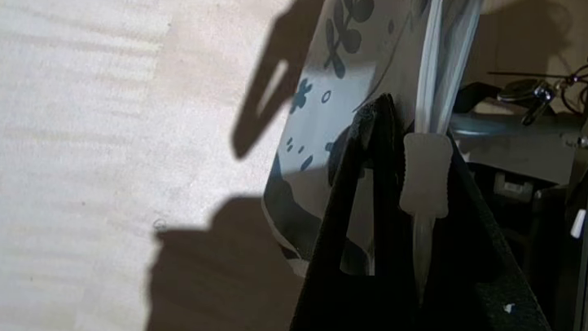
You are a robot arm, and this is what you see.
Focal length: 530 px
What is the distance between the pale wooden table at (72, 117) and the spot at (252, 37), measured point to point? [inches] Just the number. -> 3.2
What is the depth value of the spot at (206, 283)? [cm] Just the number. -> 21.9
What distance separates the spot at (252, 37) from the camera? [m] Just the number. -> 0.234
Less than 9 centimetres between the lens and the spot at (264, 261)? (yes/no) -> no
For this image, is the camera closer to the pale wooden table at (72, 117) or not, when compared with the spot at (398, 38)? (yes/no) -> no
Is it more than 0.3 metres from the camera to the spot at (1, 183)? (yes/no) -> no
